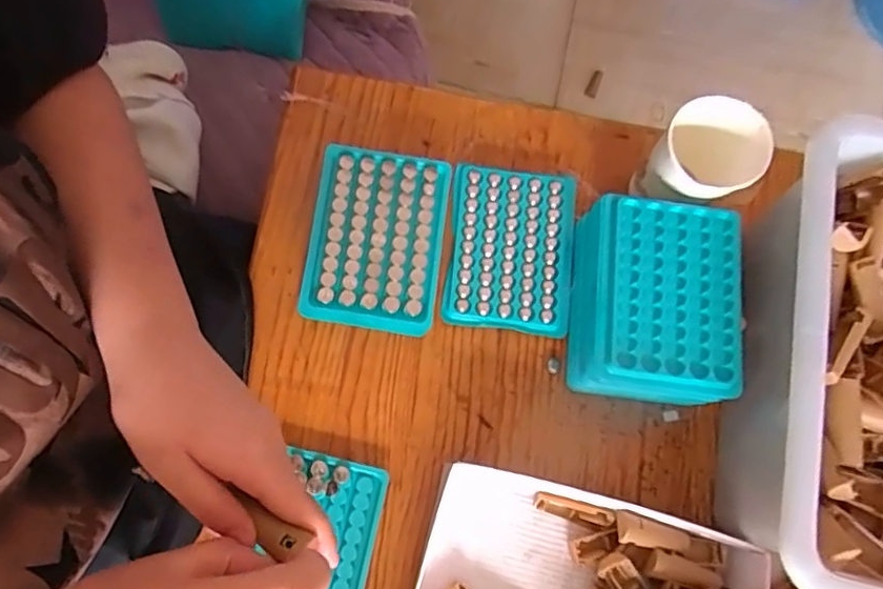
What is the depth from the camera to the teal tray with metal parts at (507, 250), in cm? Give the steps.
Edges: (517, 171), (500, 329)
True size across the view: about 12.1 cm
Size in the image = sqrt((517 - 500)^2 + (329 - 171)^2) = 159 px
Focal length: about 600 px
Depth = focal length * true size / size in the image = 600 * 12.1 / 159 = 45.7 cm
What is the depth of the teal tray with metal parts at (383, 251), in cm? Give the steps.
Edges: (392, 152), (363, 328)
True size across the view: about 13.2 cm
Size in the image = sqrt((392 - 363)^2 + (328 - 152)^2) = 178 px
Depth = focal length * true size / size in the image = 600 * 13.2 / 178 = 44.5 cm
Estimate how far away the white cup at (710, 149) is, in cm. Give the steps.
Edges: (649, 154), (773, 154)
True size across the view: about 8.9 cm
Size in the image = 773 - 649 = 124 px
Depth = focal length * true size / size in the image = 600 * 8.9 / 124 = 43.1 cm
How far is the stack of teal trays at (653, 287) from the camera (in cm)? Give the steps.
Edges: (650, 199), (652, 403)
True size across the view: about 14.2 cm
Size in the image = sqrt((652 - 650)^2 + (403 - 199)^2) = 204 px
Depth = focal length * true size / size in the image = 600 * 14.2 / 204 = 41.8 cm
